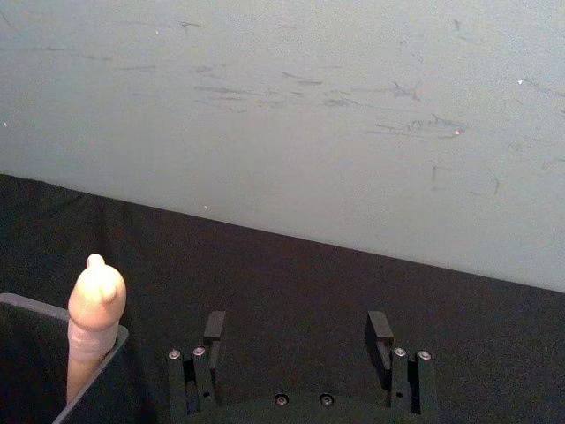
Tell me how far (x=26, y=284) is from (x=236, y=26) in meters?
0.309

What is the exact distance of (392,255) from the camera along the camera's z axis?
1.351 ft

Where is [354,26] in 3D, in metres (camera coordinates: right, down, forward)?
(0.066, -0.166, 0.309)

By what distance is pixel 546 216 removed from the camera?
35.0 cm

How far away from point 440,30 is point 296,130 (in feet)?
0.515

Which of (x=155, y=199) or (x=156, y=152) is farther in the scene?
(x=155, y=199)

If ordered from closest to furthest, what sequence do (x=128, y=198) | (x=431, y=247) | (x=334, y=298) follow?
(x=334, y=298) < (x=431, y=247) < (x=128, y=198)

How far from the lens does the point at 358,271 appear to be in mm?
374

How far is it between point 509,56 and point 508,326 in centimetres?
24.3

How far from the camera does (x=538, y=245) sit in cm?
36.6

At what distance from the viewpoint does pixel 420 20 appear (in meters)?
0.296

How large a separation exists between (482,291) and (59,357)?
1.221 feet

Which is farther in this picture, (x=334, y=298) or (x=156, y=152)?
(x=156, y=152)

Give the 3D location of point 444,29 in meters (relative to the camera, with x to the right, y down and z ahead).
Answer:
(0.140, -0.156, 0.295)

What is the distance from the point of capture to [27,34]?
1.269 ft

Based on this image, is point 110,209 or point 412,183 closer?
point 412,183

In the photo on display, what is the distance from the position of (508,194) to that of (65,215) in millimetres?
492

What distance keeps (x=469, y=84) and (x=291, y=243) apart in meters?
0.239

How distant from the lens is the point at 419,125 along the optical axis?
0.336 metres

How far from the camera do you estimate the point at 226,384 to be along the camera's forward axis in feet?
0.822

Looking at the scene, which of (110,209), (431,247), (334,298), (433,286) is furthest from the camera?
(110,209)

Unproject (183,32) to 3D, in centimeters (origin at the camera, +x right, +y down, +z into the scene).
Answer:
(-9.8, -18.0, 34.5)

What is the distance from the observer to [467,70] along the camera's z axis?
1.001ft
